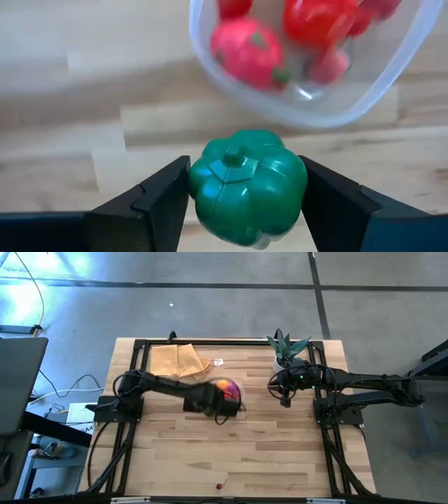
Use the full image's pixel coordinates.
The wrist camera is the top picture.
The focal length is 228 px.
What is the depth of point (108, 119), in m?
0.230
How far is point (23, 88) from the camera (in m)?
0.228
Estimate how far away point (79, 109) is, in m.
0.229
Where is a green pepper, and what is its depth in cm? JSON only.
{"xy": [246, 185], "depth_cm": 8.0}
